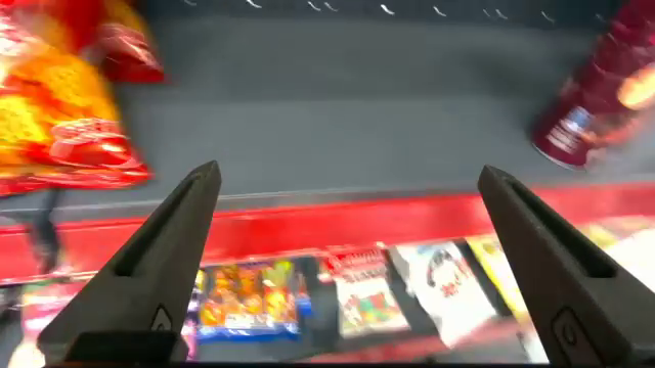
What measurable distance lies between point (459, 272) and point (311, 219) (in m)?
0.422

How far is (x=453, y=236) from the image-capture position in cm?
24.6

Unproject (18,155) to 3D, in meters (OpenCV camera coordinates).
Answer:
(-0.160, -0.018, 0.173)

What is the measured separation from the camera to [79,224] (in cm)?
18.6

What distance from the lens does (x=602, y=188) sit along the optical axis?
253 millimetres

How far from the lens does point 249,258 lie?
215mm

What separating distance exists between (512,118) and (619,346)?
0.273 meters

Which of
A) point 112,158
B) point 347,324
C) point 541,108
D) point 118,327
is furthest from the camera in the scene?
point 347,324

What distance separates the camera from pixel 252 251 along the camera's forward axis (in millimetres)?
214

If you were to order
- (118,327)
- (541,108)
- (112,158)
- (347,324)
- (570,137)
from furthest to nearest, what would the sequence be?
(347,324)
(541,108)
(570,137)
(112,158)
(118,327)

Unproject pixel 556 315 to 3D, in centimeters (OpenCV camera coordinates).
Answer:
(5.9, 3.2, 8.5)

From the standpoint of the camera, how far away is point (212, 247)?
0.677 feet

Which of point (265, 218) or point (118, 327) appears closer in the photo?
point (118, 327)

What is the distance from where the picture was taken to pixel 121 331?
2.40 inches

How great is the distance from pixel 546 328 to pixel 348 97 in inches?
9.15

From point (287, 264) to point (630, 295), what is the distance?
49.6 centimetres

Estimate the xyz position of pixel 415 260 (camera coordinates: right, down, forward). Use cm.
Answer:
(14.3, 11.4, 54.0)

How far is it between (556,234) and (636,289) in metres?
0.023

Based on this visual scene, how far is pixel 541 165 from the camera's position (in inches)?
10.16

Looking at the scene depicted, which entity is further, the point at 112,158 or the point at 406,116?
the point at 406,116

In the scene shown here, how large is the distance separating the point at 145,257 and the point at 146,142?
0.173m

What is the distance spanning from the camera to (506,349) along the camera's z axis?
54.5 cm

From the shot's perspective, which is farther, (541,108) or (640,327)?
(541,108)
